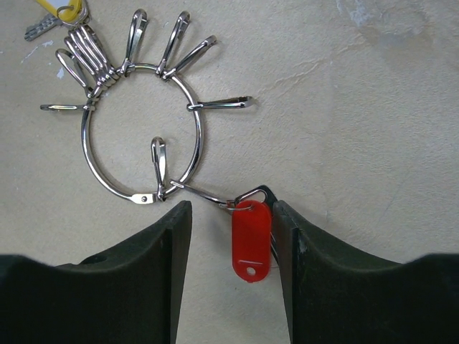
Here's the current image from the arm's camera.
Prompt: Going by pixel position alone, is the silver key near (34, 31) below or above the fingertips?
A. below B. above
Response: B. above

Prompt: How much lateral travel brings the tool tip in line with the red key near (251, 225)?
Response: right by 11 millimeters

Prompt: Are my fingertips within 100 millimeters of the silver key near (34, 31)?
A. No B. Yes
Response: A. No

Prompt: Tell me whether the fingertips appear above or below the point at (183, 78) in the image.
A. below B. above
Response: A. below

